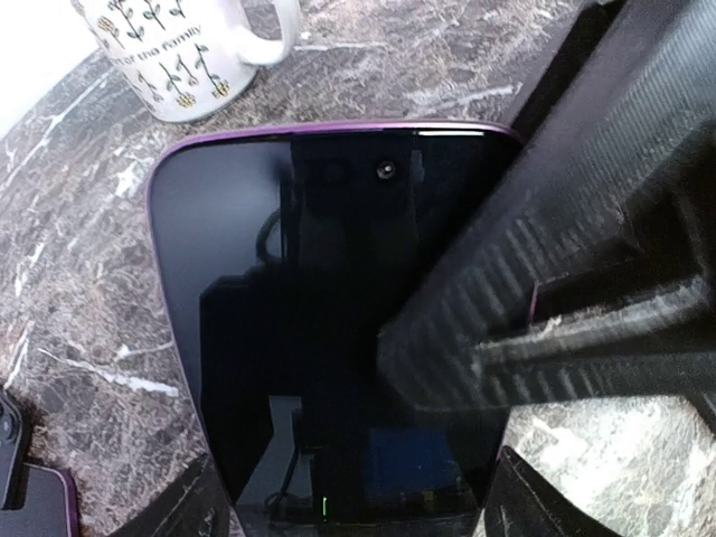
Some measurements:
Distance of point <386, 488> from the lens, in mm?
That's 89mm.
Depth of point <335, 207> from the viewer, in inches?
Estimated at 2.5in.
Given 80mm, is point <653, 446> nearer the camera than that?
No
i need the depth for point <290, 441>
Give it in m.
About 0.083m.
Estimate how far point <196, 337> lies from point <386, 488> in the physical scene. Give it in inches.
Straight line: 2.4in.
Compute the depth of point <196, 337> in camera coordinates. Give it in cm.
7.3cm.
